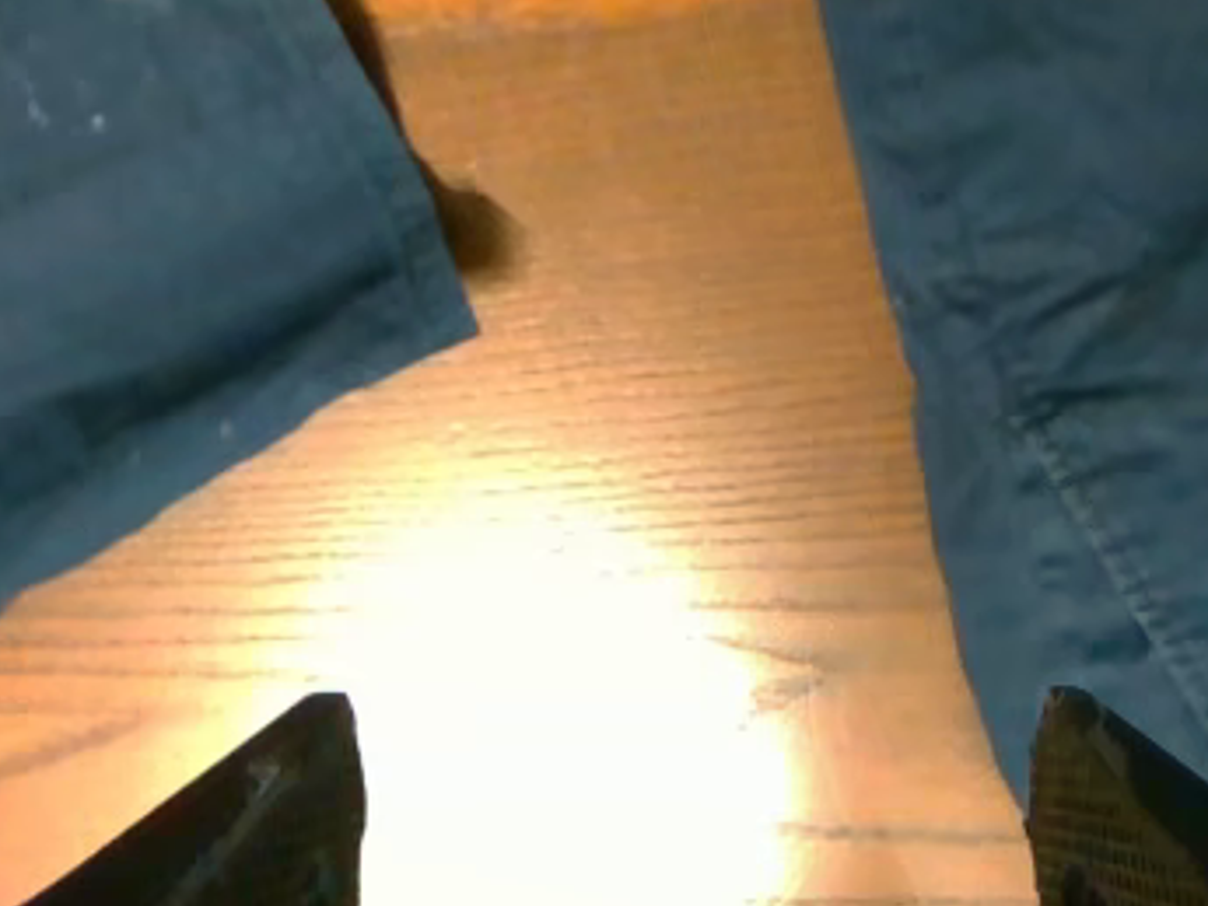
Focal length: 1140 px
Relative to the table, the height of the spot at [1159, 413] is 0.020 m.
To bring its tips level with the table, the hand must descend 0.214 m.
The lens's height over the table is 0.303 m.
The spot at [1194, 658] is 0.027 m above the table.
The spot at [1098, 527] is 0.020 m above the table.
